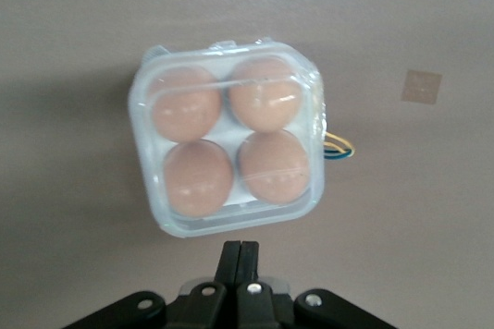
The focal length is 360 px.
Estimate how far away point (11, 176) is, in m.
0.229
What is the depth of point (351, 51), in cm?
24.9
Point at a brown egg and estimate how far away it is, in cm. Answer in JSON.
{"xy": [198, 166], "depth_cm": 20.0}
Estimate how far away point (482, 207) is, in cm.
30.7
